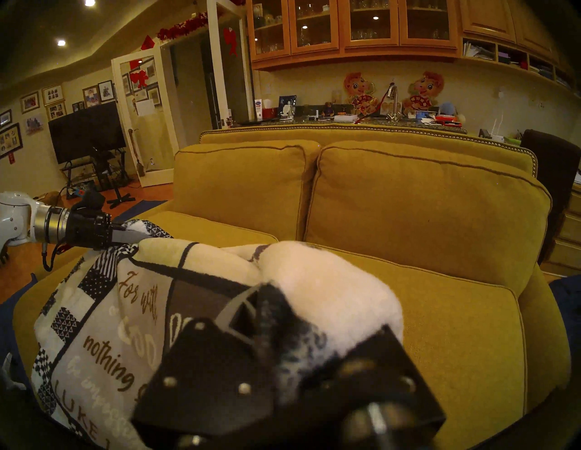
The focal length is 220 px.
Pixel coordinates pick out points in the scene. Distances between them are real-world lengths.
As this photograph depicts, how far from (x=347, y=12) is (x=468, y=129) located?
4.334ft

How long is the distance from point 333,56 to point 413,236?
1.72m

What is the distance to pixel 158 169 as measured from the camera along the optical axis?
350.9 cm

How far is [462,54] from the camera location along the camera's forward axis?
3.795ft

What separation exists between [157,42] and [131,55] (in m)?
0.43

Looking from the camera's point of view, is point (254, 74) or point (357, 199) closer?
point (357, 199)

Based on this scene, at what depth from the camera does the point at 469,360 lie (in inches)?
11.28

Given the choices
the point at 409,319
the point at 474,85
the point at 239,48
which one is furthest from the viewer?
the point at 239,48

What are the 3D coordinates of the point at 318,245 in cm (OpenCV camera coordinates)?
(9.4, 6.6, 64.5)

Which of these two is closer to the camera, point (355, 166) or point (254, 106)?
point (355, 166)

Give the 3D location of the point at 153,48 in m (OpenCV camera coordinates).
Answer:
(-1.885, -2.462, 2.604)

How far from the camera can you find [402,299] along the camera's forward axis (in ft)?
1.35

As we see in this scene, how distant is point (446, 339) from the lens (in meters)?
0.33

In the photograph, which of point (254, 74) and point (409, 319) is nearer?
point (409, 319)

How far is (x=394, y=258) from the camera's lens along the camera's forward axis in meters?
0.52

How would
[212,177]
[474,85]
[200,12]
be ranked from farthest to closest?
[200,12] → [474,85] → [212,177]

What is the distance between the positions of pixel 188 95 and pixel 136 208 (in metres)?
1.98

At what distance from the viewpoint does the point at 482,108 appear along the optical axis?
141.2cm

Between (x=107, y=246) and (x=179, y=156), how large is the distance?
639 millimetres

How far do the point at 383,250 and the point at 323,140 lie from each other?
1.499 feet

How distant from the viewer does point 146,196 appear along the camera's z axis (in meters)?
3.04

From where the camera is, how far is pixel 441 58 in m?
1.31

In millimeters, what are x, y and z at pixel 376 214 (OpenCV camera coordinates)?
(226, -21, 544)
